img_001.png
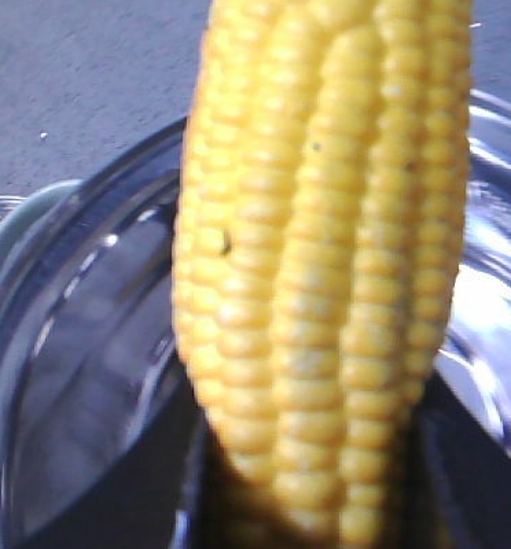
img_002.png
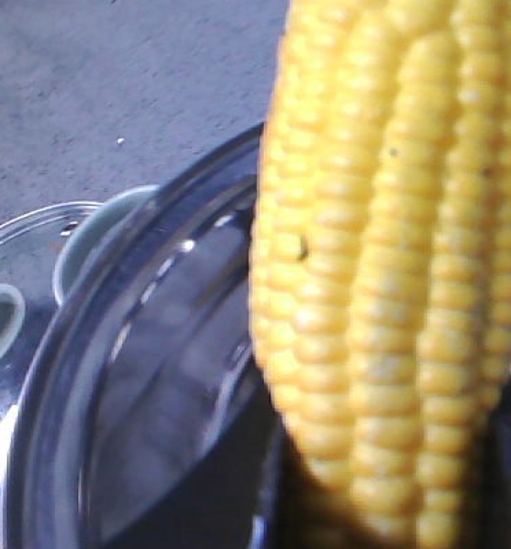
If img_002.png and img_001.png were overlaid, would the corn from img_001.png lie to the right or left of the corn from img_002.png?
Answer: left
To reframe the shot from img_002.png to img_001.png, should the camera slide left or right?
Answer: right
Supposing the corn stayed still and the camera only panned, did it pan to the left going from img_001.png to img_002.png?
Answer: yes
